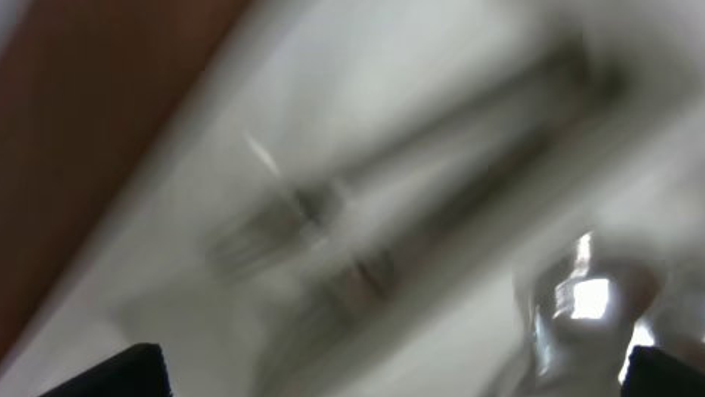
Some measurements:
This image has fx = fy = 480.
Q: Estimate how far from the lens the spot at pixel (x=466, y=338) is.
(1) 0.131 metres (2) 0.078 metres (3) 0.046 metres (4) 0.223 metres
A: (4)
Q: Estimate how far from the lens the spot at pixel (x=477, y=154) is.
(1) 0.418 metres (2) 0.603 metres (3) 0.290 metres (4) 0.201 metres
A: (4)
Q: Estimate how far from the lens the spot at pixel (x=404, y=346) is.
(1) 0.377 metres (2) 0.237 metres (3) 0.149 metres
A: (2)
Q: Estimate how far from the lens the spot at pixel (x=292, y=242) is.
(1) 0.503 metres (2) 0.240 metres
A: (2)
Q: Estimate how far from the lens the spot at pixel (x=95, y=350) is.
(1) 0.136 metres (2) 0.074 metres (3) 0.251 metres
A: (3)
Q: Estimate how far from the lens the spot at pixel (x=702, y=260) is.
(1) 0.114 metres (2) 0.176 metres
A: (2)
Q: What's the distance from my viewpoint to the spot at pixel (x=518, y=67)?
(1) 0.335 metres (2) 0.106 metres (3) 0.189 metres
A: (3)
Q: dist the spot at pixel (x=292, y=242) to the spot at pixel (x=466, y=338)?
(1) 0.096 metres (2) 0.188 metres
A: (1)
